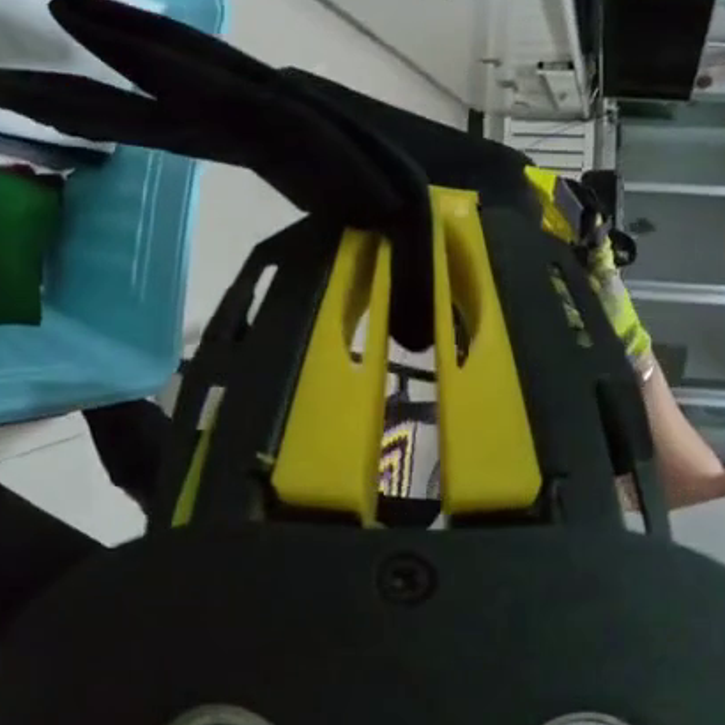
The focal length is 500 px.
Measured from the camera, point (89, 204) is 52.9 cm away.
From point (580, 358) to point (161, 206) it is 51.0 cm.
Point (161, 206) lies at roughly 49.5 cm from the camera.
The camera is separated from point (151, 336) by 52.3 cm.
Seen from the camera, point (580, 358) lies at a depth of 8.0 cm.
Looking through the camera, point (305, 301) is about 9.1 cm away.
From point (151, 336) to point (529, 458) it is 51.6 cm.
